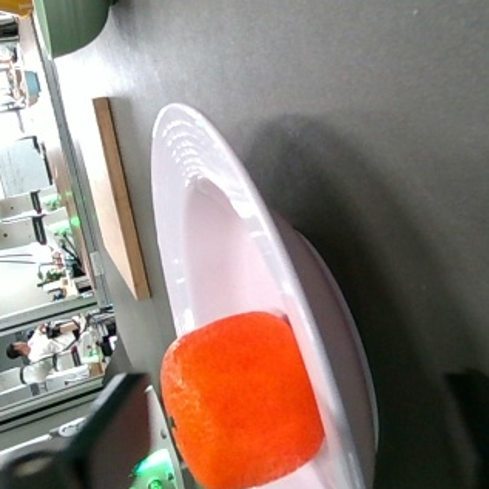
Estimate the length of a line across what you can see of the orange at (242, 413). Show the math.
True size ≈ 5.5 cm
Endpoints: (214, 323), (265, 483)
Size in pixels = √((265 - 214)² + (483 - 323)²) = 168 px
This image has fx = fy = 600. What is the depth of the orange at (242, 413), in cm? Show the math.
Distance = focal length × true size / size in pixels = 600 × 5.5 / 168 = 19.6 cm
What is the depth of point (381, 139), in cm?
16.5
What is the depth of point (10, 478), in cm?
10.6
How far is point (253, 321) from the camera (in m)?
0.207
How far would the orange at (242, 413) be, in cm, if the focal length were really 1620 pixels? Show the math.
Distance = focal length × true size / size in pixels = 1620 × 5.5 / 168 = 53.0 cm
